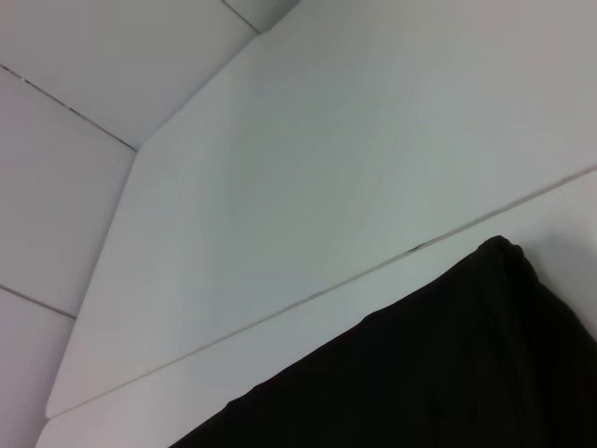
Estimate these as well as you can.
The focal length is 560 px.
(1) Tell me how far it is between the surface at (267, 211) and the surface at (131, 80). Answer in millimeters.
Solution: around 569 millimeters
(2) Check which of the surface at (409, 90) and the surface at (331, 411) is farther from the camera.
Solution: the surface at (409, 90)
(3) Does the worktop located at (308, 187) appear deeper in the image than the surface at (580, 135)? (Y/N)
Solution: Y
